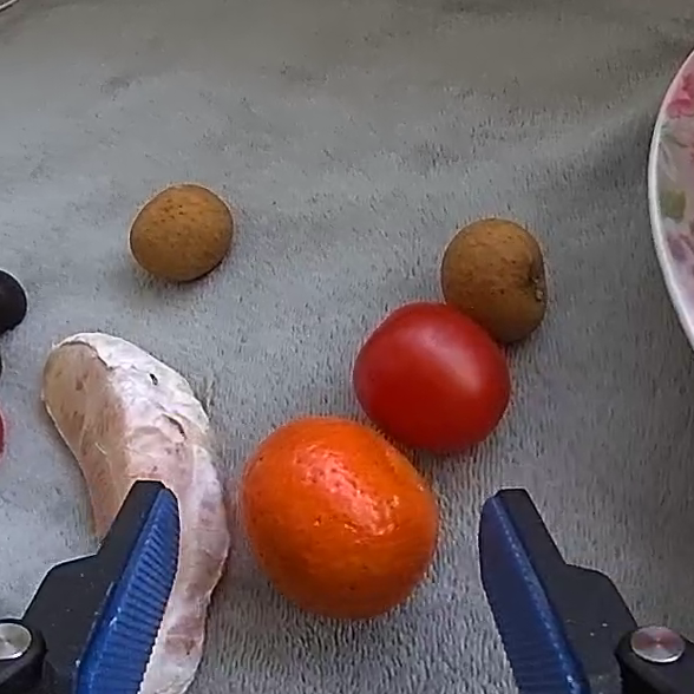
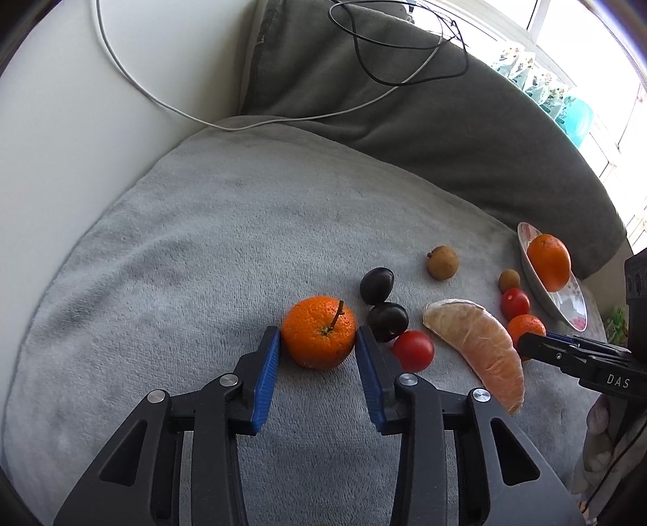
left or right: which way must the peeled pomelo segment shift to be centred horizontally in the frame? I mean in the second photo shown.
left
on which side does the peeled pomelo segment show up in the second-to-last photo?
left
